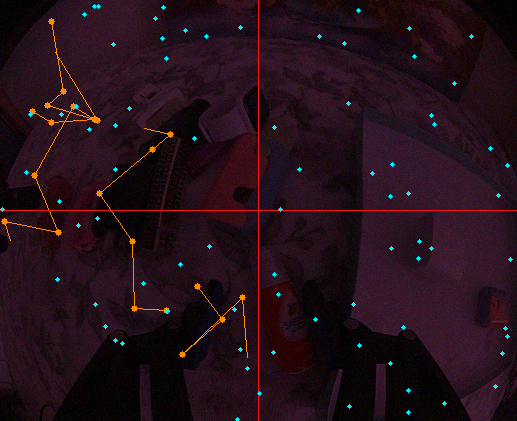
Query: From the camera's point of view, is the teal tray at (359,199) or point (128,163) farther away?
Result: point (128,163)
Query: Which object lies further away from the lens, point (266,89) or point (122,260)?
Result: point (266,89)
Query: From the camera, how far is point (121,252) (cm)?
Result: approximately 13.4 centimeters
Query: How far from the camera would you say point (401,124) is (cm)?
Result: approximately 13.7 centimeters
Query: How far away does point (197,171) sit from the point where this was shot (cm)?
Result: approximately 15.0 centimeters
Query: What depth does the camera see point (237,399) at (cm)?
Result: approximately 9.1 centimeters
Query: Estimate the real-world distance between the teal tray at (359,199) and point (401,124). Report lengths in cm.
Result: approximately 9.8 centimeters
